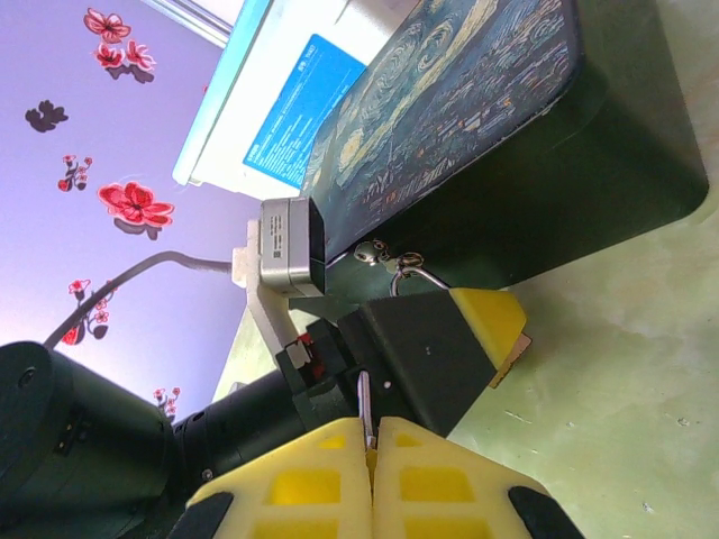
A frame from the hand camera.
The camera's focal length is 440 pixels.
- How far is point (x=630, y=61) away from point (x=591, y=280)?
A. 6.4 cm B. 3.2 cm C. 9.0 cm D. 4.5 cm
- C
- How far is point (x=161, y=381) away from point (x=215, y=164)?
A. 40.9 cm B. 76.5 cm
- A
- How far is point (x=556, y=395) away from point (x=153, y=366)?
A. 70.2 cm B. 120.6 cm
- A
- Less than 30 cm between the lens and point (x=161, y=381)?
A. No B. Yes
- A
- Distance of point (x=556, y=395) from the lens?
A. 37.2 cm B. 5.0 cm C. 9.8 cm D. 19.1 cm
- D
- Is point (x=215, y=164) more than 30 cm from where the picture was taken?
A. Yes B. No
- A
